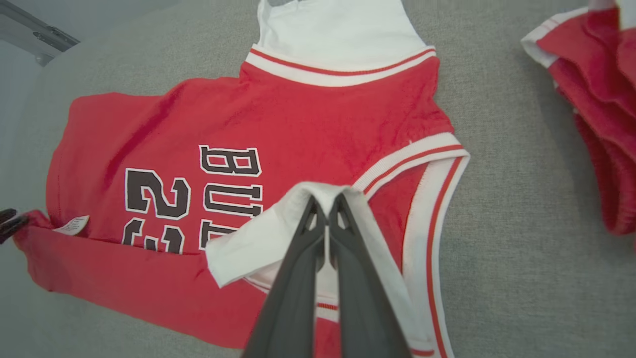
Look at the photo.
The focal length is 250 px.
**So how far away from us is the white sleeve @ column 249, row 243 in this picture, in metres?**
0.153

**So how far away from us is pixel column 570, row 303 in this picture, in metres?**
0.134

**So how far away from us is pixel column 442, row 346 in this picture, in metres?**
0.147

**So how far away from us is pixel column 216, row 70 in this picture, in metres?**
0.247

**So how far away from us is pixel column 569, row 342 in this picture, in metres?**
0.131

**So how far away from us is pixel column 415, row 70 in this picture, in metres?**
0.169

